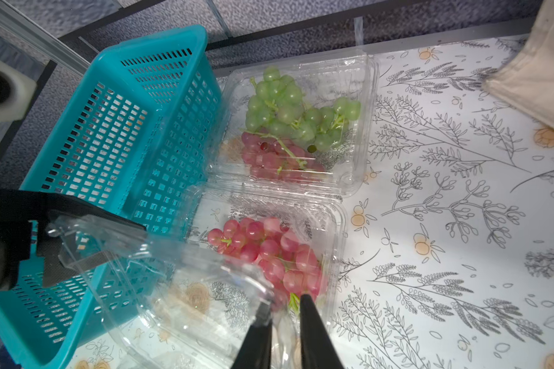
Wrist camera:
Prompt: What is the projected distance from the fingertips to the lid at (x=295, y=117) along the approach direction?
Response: around 17.1 cm

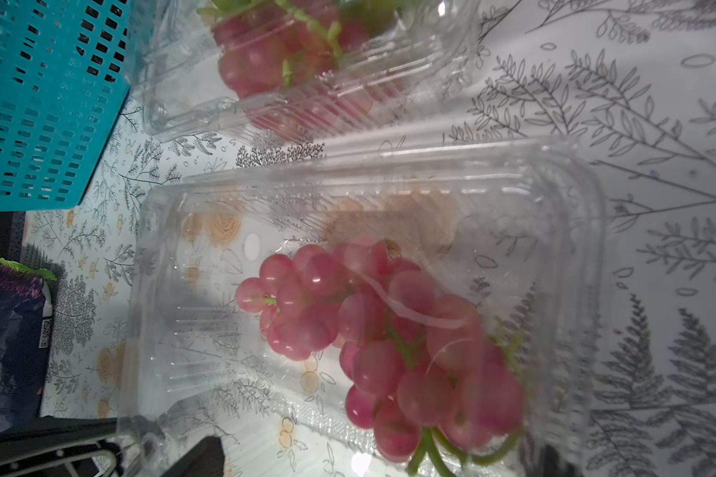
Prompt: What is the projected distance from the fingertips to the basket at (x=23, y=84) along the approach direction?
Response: around 22.7 cm

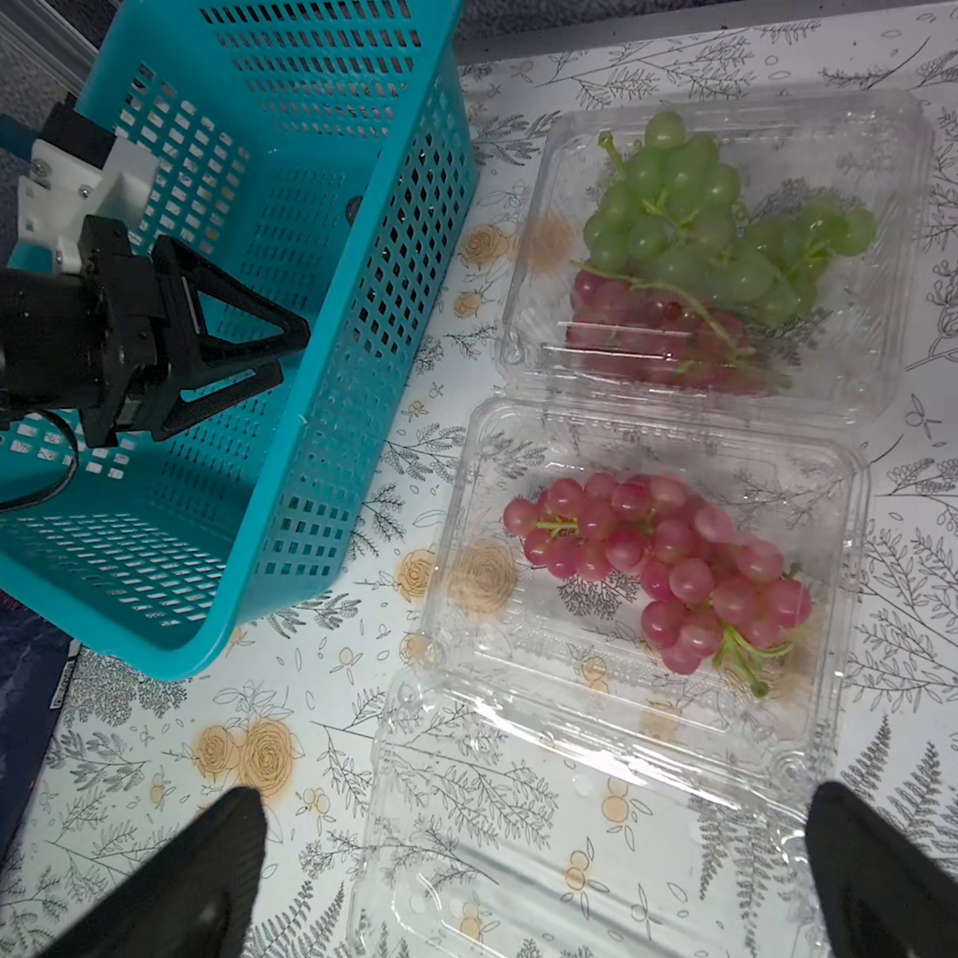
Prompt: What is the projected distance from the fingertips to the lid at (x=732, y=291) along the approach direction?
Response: around 20.0 cm

